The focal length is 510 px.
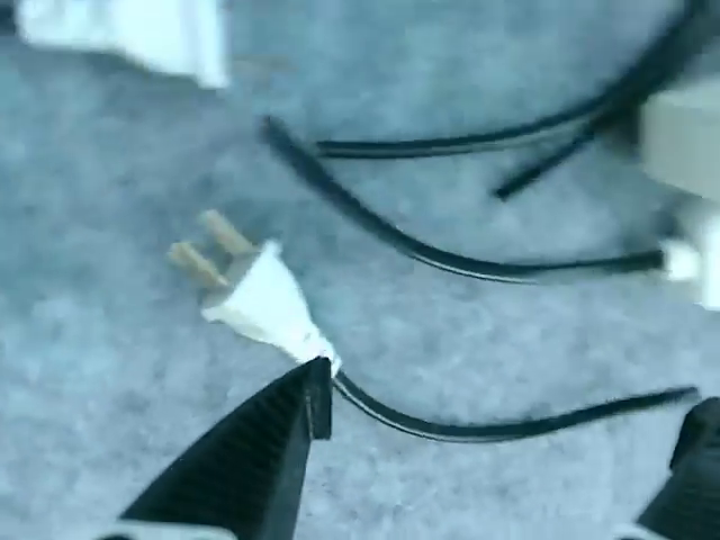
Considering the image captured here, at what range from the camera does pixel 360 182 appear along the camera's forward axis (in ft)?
0.435

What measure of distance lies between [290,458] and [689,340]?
0.474ft

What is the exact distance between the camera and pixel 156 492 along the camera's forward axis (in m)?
0.081

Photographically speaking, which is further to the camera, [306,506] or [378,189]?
[306,506]

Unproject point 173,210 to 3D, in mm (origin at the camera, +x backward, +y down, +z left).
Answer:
(-128, -15, 50)

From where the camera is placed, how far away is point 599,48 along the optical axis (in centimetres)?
13.0

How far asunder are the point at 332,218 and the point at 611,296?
92 mm

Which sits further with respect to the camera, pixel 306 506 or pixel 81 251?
pixel 306 506

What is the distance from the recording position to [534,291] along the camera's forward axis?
0.505 ft

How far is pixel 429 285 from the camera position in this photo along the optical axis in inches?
5.79

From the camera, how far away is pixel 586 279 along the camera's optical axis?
154 millimetres

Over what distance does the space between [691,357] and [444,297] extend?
3.72 inches

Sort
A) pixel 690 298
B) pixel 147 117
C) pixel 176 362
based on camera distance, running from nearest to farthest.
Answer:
pixel 147 117
pixel 176 362
pixel 690 298

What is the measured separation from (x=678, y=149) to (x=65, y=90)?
14.3 centimetres

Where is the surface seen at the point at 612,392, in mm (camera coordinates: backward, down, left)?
(-175, 42, -82)

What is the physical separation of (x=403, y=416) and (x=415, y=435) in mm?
11

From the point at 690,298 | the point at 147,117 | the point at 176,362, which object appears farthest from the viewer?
the point at 690,298

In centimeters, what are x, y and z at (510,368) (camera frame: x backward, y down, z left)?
(-16.3, 3.1, -4.4)

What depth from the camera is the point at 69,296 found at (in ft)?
0.431

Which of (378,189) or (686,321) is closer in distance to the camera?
(378,189)

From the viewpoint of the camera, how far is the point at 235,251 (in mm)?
134

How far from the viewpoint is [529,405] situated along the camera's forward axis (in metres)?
0.171

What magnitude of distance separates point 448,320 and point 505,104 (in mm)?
63
